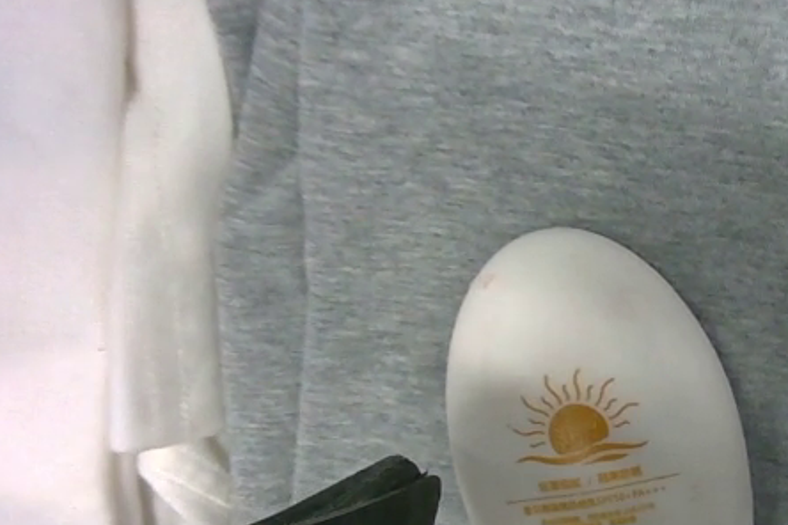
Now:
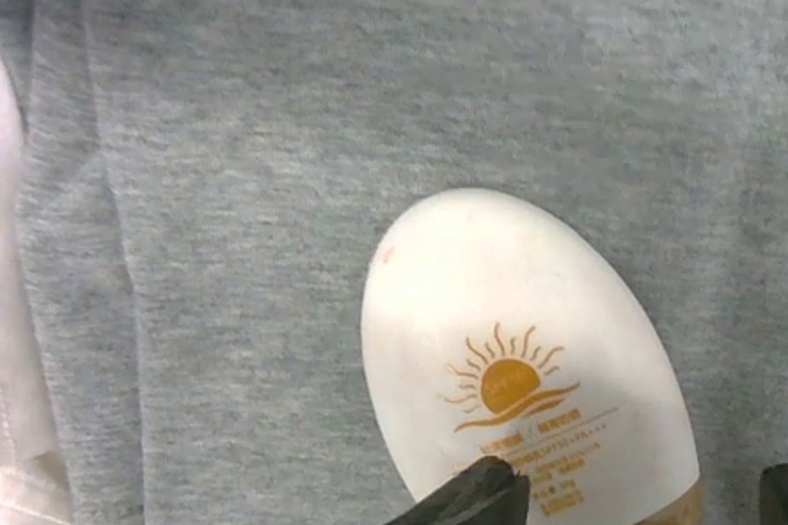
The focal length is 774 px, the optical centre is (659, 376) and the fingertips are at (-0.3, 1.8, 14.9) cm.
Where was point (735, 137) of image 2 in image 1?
out of view
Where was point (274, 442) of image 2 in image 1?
[417, 446]
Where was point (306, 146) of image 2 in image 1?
[482, 164]
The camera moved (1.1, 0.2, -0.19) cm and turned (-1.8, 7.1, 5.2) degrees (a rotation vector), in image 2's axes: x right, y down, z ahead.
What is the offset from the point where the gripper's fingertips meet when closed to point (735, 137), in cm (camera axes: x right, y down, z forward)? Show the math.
Same point in image 1: out of view, so can't triangulate
Depth by eye ≈ 15.3 cm
Right of the camera = (x − centre x) × depth / focal length = (735 − 659) × 15.3 / 774 = 1.5 cm
Down from the camera = (y − centre y) × depth / focal length = (137 − 376) × 15.3 / 774 = -4.7 cm
From the fingertips = (right, down, depth) − fingertips = (1.5, -4.7, 15.3) − (-0.3, 1.8, 14.9) = (1.8, -6.5, 0.4) cm
Between the fingers? no
